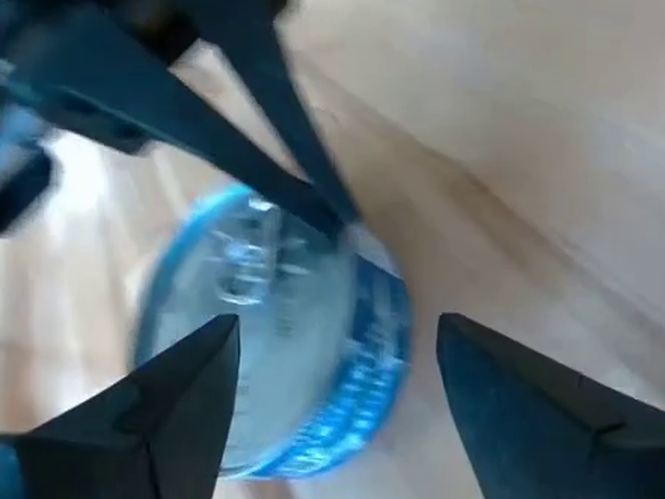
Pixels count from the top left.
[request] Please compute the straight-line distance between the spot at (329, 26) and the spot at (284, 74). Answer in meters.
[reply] Roughly 0.113 m.
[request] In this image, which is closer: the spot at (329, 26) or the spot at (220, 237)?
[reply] That would be the spot at (220, 237).
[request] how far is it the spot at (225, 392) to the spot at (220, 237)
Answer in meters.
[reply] That's roughly 0.070 m.
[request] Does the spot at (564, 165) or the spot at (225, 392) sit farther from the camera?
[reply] The more distant is the spot at (564, 165).
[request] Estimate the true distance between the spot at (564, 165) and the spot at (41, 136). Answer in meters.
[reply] Just about 0.143 m.
